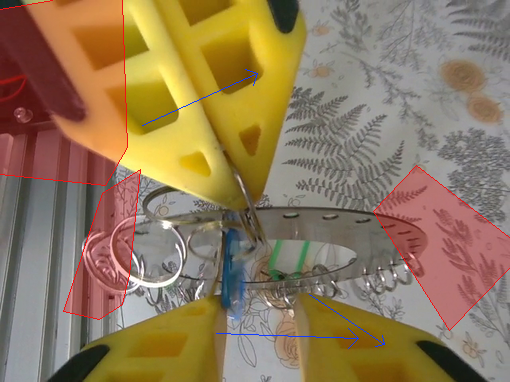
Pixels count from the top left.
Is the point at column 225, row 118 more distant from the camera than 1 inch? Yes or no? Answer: Yes.
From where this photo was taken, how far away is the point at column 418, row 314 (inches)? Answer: 7.9
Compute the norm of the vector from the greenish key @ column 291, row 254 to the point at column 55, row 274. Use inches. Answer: 6.6
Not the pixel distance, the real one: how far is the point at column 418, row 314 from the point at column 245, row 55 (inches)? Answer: 8.1
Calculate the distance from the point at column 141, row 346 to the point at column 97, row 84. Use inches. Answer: 2.1
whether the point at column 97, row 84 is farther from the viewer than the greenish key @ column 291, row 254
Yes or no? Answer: No.
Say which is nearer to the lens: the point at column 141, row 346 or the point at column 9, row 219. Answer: point at column 141, row 346
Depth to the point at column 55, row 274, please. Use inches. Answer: 8.6
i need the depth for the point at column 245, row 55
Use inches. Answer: 2.5
